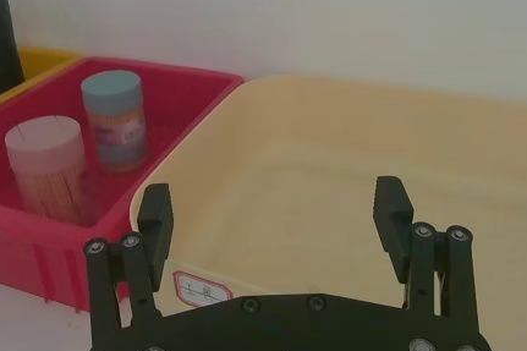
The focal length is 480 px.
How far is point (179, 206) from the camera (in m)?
0.331
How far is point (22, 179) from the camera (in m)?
0.320
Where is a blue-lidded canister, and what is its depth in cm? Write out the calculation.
Location: (111, 92)
Endpoints: (108, 71), (125, 170)
Size in the image = sqrt((125 - 108)^2 + (170 - 71)^2) = 100 px
Real size ≈ 8.7 cm
Distance = focal length * real size / size in the image = 480 * 8.7 / 100 = 41.8 cm
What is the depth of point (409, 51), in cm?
40.4
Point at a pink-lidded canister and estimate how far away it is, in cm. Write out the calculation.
Location: (47, 154)
Endpoints: (14, 170), (84, 170)
Size in the image = 84 - 14 = 70 px
Real size ≈ 4.5 cm
Distance = focal length * real size / size in the image = 480 * 4.5 / 70 = 30.9 cm
